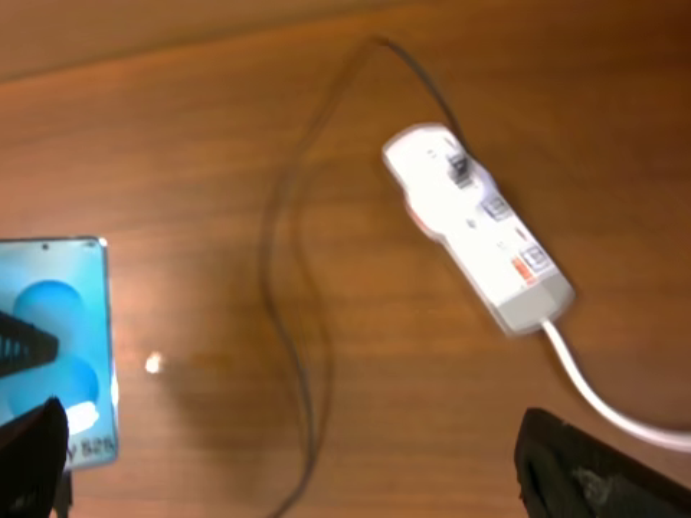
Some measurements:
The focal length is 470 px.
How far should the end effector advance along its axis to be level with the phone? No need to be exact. Approx. 7 inches.
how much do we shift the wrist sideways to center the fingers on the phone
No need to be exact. Around 6 inches to the left.
